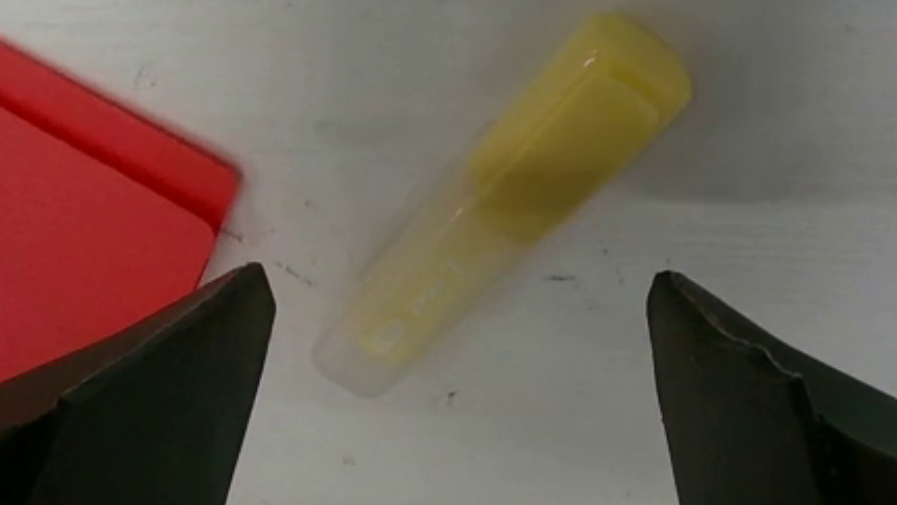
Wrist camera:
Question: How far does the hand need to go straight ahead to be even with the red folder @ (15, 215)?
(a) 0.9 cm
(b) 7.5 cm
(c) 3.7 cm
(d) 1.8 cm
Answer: (c) 3.7 cm

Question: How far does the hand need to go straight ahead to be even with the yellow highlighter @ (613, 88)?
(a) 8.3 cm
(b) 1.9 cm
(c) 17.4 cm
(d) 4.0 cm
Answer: (b) 1.9 cm

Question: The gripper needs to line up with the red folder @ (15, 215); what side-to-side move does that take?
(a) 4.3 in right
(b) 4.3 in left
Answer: (b) 4.3 in left

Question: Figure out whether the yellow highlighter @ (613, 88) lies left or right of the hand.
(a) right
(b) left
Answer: (a) right

